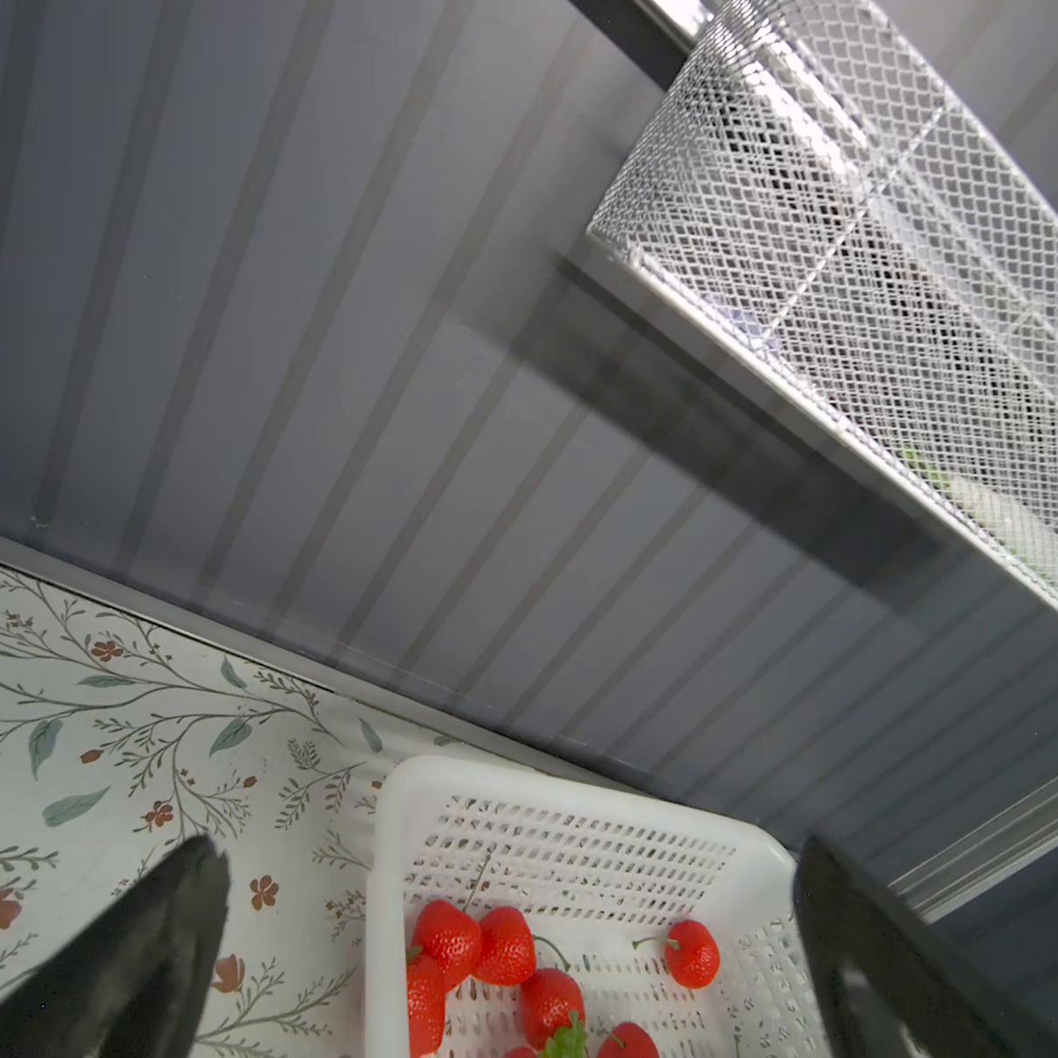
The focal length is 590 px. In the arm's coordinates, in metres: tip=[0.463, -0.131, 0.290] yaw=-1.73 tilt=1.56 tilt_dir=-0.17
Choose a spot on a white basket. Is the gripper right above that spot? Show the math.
White basket: pixel (819, 207)
Where the gripper would land: below the picture
Offset right in the picture ≈ 0.095 m
Offset up in the picture ≈ 0.283 m
Picture right, in the arm's axes = (cos(yaw), sin(yaw)) = (cos(-1.73), sin(-1.73)) = (-0.159, -0.987)
Picture up, in the arm's axes = (-sin(yaw), cos(yaw)) = (0.987, -0.159)
Move = offset right × picture right + offset up × picture up = 0.095 × (-0.159, -0.987) + 0.283 × (0.987, -0.159) = (0.264, -0.139) m
Goal = tip + move = (0.463, -0.131) + (0.264, -0.139) = (0.727, -0.270) m
Length of the move = √(0.264² + (-0.139)²) = 0.298 m
Lined up (within 0.02 m)? 0.298 ≥ 0.02, so no
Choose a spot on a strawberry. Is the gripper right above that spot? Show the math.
Strawberry: pixel (508, 942)
Where the gripper would land: below the picture
Offset right in the picture ≈ 0.145 m
Offset up in the picture ≈ 0.141 m
Picture right, in the arm's axes = (cos(yaw), sin(yaw)) = (cos(-1.73), sin(-1.73)) = (-0.159, -0.987)
Picture up, in the arm's axes = (-sin(yaw), cos(yaw)) = (0.987, -0.159)
Move = offset right × picture right + offset up × picture up = 0.145 × (-0.159, -0.987) + 0.141 × (0.987, -0.159) = (0.116, -0.166) m
Goal = tip + move = (0.463, -0.131) + (0.116, -0.166) = (0.579, -0.297) m
Length of the move = √(0.116² + (-0.166)²) = 0.203 m
Lined up (within 0.02 m)? 0.203 ≥ 0.02, so no
